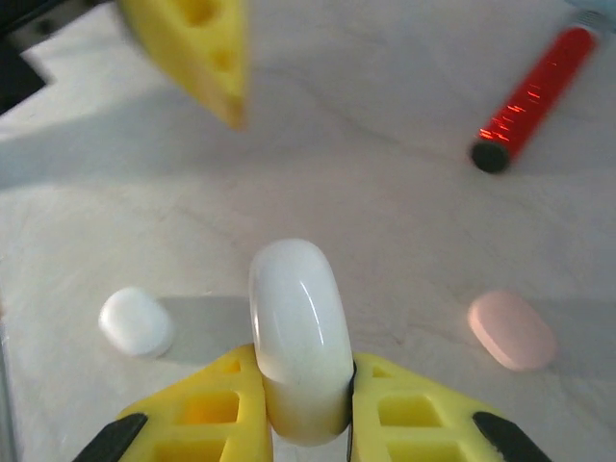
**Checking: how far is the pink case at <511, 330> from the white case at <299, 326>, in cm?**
24.4cm

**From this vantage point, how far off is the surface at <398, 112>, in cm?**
39.9cm

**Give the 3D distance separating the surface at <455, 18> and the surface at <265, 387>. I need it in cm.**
53.0cm

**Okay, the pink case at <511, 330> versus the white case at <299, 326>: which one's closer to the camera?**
the white case

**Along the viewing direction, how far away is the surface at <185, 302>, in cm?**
31.3cm

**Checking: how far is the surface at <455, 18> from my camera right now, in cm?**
46.7cm

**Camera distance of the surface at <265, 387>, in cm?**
7.5cm

